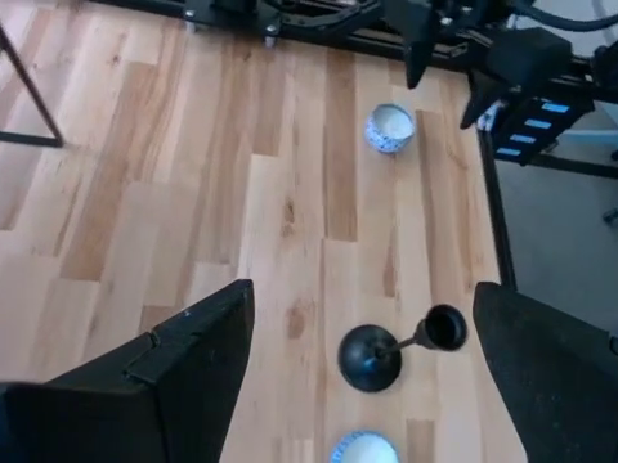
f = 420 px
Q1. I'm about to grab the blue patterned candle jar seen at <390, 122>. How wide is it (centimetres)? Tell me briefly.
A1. Looks like 6.2 centimetres.

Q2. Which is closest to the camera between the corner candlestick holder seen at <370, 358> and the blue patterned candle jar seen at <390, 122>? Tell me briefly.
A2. That's the corner candlestick holder.

